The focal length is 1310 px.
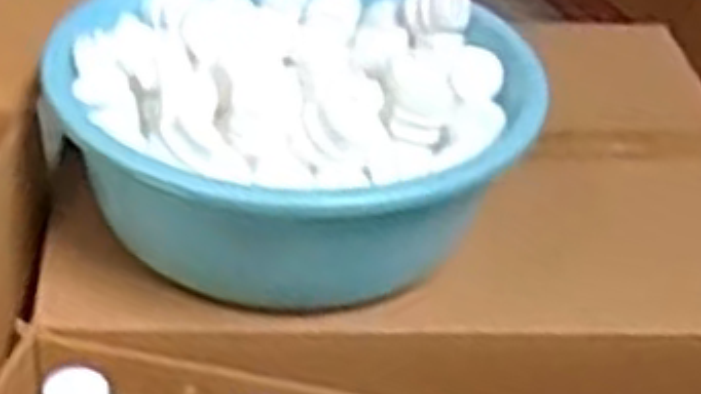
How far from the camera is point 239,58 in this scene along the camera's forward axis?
100.7 centimetres

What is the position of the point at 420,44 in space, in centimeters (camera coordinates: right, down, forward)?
(5.5, -12.2, 105.2)

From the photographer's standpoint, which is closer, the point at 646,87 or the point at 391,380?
the point at 391,380

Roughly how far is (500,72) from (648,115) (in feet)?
0.879

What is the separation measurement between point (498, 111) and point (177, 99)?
0.242 meters

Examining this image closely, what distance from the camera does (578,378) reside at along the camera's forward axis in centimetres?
98.3

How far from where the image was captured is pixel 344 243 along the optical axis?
3.048ft

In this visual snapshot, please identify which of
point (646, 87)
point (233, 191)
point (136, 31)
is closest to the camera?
point (233, 191)

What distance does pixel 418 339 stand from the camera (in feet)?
3.115

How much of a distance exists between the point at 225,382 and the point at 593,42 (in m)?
0.625

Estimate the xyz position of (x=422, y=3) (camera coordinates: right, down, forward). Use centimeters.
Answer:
(5.8, -15.8, 107.2)

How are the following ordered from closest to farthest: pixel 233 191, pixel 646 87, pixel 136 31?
pixel 233 191 < pixel 136 31 < pixel 646 87

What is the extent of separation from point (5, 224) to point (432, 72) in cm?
35.0

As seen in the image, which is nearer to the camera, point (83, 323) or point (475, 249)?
point (83, 323)

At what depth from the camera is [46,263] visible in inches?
37.87

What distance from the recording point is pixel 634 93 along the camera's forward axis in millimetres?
1273

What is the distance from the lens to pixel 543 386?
3.215 feet

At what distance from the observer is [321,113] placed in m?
0.984

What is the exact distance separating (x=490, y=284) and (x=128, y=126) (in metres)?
0.306

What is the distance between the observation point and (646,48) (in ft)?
4.355

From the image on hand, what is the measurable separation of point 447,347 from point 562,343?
88 millimetres

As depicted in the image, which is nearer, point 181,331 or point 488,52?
point 181,331

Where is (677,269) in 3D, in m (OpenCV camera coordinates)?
(0.251, 0.057, 1.023)
